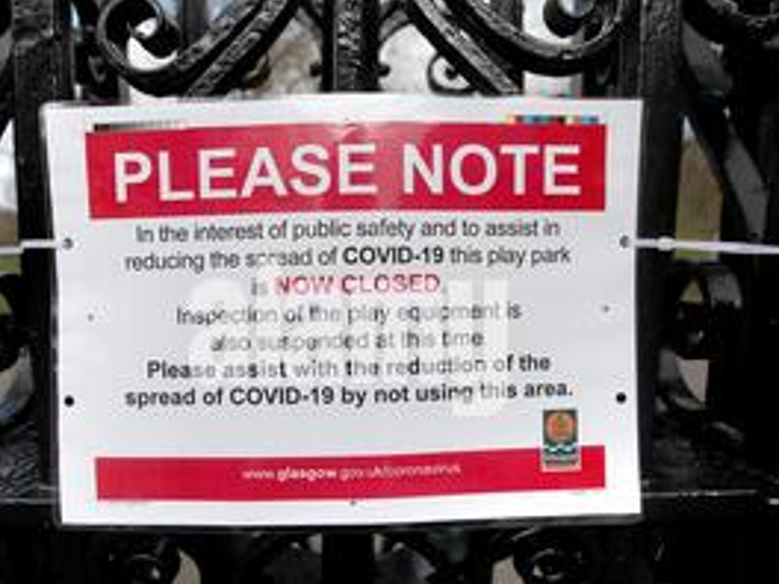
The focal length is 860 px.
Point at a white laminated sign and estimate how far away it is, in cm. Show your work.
Position in the image: (346, 308)
Edges: (57, 314), (629, 308)
Apparent span = sqrt((629 - 57)^2 + (314 - 308)^2) = 572 px
True span ≈ 29.6 cm
Distance = focal length * true span / apparent span = 860 * 29.6 / 572 = 44.5 cm
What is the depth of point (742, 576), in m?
0.49
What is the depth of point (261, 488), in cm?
45.2
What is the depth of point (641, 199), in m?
0.45
